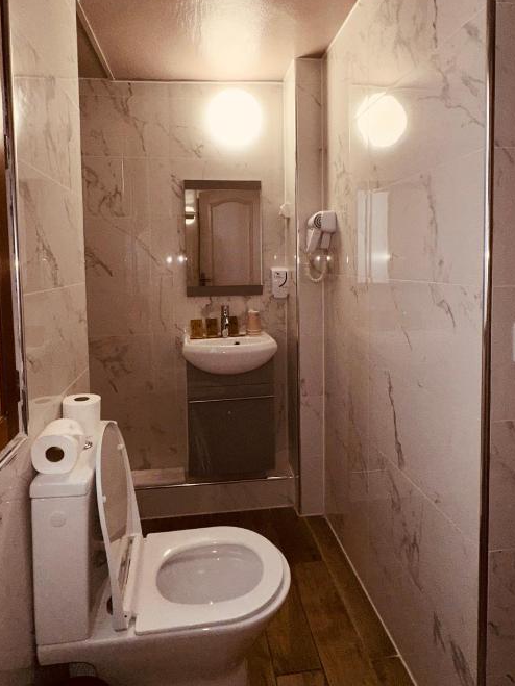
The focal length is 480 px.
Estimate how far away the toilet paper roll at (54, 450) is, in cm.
121.2
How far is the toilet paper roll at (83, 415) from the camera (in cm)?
143.6
